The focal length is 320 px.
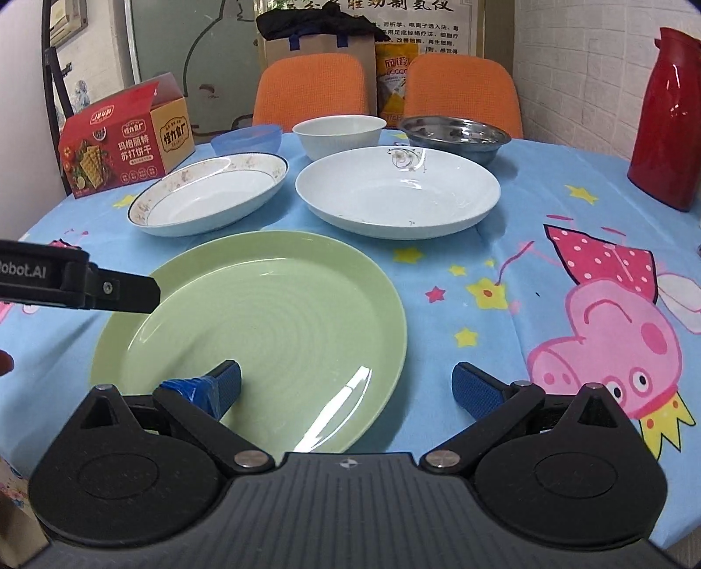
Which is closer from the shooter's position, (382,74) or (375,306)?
(375,306)

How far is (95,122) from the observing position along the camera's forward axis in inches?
14.35

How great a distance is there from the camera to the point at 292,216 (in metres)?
0.29

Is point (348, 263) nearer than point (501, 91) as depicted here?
Yes

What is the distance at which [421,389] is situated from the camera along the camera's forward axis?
151 mm

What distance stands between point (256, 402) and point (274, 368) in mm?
22

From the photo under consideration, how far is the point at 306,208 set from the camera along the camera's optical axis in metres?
0.30

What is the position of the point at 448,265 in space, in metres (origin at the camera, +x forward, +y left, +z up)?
(0.222, -0.069, 0.014)

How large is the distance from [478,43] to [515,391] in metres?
1.52

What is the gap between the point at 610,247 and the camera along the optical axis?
23.0 cm

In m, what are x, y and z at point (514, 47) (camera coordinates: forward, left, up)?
(0.991, -0.707, 1.021)

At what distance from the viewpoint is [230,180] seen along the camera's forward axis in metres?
0.35

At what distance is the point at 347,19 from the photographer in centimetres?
93.0

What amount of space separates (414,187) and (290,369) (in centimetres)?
23.3

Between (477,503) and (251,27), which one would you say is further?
(251,27)

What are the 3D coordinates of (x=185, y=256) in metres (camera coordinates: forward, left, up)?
(0.219, 0.121, 0.021)

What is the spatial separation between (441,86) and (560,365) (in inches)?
36.86

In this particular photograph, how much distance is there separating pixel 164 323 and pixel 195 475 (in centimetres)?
17.2

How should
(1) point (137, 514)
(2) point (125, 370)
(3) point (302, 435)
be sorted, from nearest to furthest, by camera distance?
(1) point (137, 514) → (3) point (302, 435) → (2) point (125, 370)

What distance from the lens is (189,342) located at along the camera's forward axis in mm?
178

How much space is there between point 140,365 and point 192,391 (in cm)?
10.5

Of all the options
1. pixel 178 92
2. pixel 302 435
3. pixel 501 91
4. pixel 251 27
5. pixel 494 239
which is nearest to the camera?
pixel 302 435

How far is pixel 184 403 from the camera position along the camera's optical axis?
74mm
